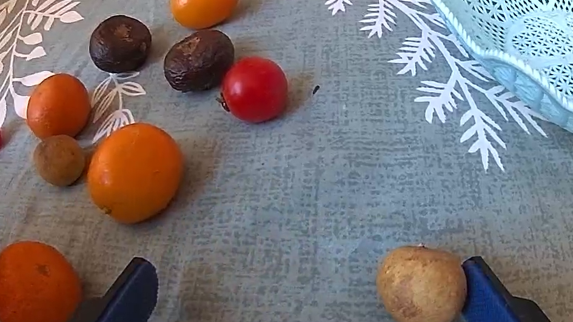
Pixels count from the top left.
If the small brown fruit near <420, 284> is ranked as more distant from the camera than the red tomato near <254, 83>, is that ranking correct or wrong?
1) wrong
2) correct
1

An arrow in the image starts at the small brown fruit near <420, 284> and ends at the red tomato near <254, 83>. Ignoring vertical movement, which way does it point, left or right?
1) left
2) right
1

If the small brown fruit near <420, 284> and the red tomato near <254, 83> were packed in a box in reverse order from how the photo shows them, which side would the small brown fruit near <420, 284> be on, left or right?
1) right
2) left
2

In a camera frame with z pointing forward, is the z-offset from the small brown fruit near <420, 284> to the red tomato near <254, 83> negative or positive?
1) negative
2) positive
2

